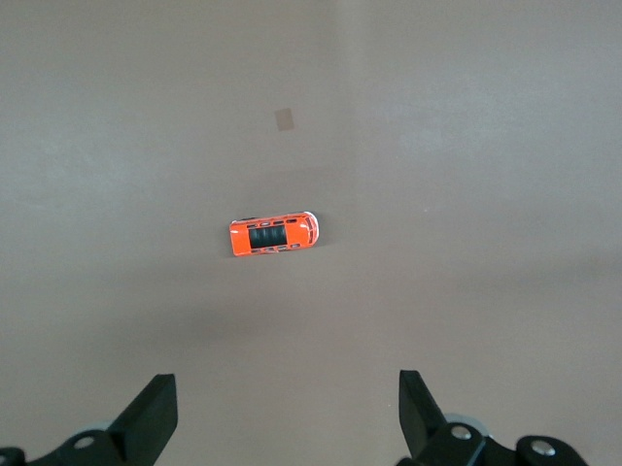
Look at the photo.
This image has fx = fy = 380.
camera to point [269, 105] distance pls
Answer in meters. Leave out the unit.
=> 0.534
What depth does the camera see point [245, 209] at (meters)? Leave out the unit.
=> 0.556
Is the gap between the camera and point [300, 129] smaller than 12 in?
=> no
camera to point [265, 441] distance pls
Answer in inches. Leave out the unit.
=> 24.1
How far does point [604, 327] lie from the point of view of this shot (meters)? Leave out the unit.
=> 0.579
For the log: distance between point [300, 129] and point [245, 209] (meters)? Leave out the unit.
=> 0.141
